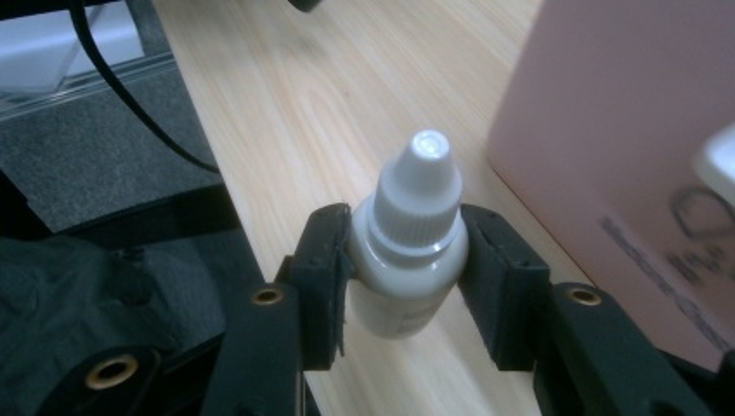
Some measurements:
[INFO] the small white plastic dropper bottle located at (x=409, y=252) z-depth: 0.080 metres
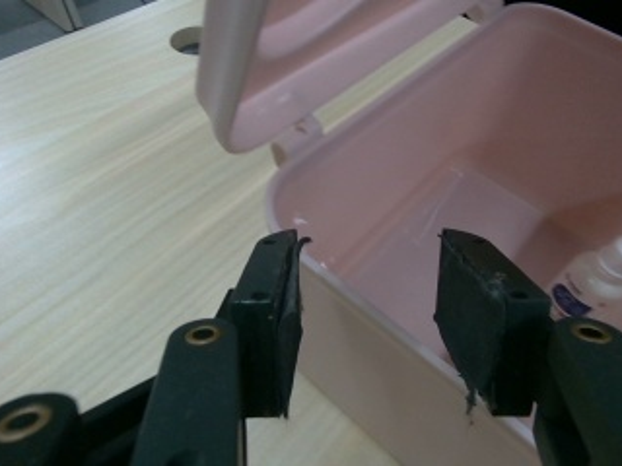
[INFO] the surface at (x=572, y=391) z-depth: 0.058 metres
